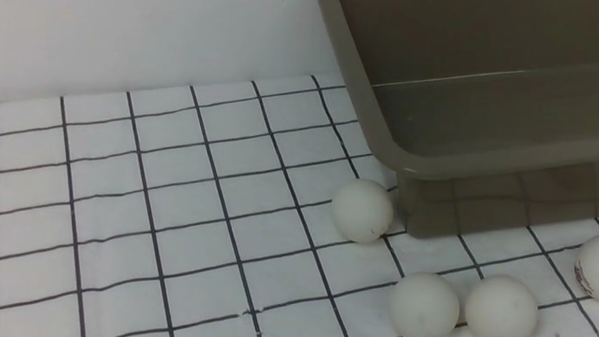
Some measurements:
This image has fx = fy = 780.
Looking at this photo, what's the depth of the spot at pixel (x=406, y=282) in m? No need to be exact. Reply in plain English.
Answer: Estimated at 0.44 m.
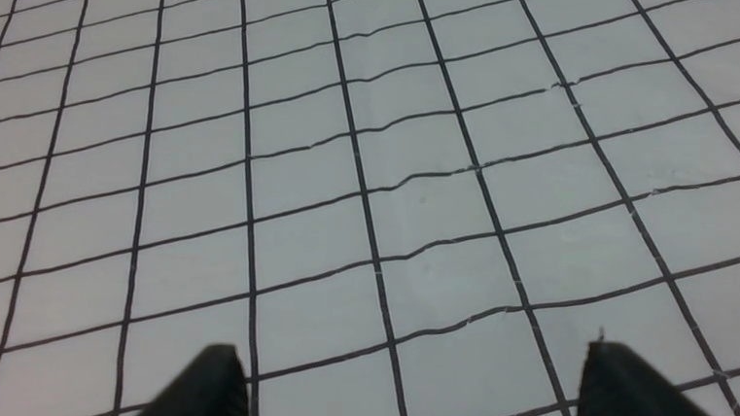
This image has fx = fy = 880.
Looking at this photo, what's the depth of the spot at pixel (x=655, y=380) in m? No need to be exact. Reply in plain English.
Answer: Estimated at 0.10 m.
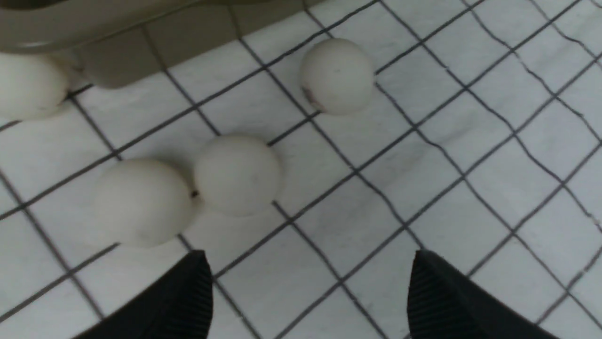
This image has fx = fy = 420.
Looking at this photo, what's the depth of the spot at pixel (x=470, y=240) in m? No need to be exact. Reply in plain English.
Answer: Estimated at 0.23 m.
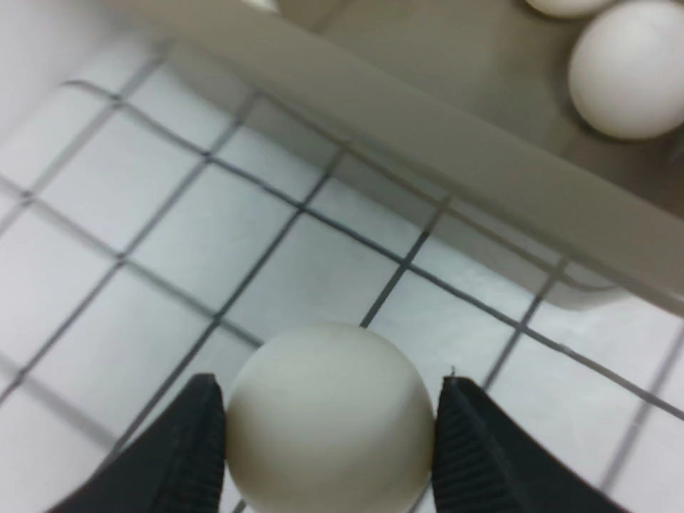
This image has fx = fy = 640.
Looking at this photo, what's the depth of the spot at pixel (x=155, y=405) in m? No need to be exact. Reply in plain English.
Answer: Estimated at 0.19 m.
